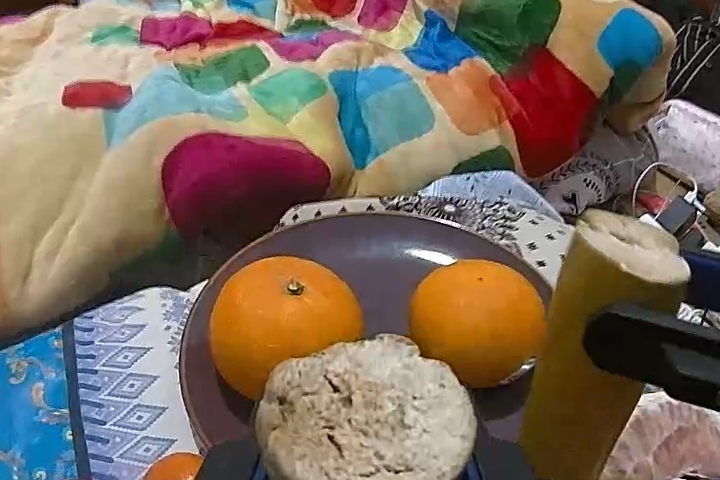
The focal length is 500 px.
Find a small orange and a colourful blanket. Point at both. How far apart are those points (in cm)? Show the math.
Small orange: at (282, 309), depth ≈ 19.2 cm
Colourful blanket: at (10, 169), depth ≈ 37.3 cm
Difference across the image ≈ 32.1 cm
Depth difference = 37.3 - 19.2 = 18.1 cm
Straight-line distance = sqrt(difference across the image^2 + depth difference^2) = sqrt(32.1^2 + 18.1^2) = 36.9 cm
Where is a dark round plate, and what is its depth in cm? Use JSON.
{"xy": [381, 254], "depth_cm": 28.8}
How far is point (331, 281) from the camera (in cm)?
20.8
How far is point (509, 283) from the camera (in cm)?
21.6
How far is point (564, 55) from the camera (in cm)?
56.0
